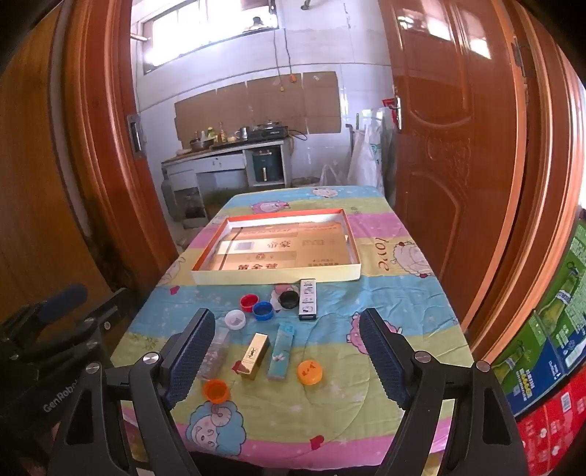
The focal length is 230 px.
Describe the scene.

A robot's black gripper reaches over a table with a colourful cartoon-patterned cloth, where small round caps and several small oblong items lie in front of a shallow tray with a wooden-looking base. Large reddish-brown door-like panels stand on both sides. Behind is a workbench with assorted items against a white wall, and colourful packages are at the right edge.

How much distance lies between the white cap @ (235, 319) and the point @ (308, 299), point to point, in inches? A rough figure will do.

approx 4 inches

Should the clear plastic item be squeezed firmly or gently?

Gently

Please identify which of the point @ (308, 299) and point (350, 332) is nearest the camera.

Point (350, 332) is closer.

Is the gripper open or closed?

It's open

